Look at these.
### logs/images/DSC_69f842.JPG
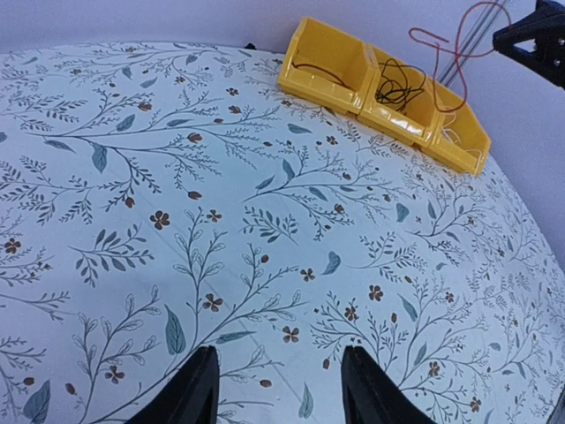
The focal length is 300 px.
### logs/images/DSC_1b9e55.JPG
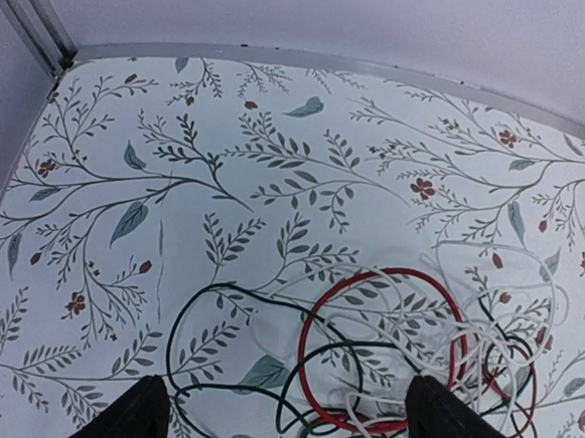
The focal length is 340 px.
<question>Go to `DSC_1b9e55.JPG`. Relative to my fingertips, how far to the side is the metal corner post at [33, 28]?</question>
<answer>left 240 mm</answer>
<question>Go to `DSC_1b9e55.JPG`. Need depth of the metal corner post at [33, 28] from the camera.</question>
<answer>226 mm</answer>
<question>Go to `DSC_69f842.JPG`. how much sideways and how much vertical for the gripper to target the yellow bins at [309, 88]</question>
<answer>right 37 mm and up 68 mm</answer>
